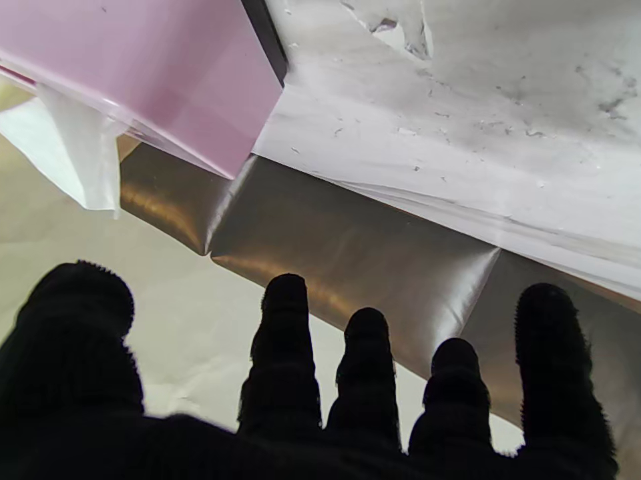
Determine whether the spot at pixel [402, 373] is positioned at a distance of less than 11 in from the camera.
No
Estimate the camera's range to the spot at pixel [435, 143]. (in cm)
23.0
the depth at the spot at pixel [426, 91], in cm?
17.4
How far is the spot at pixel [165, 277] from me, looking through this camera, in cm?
63.0
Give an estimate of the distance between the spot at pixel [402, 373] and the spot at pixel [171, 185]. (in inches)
19.5
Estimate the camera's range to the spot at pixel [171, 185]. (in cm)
66.5
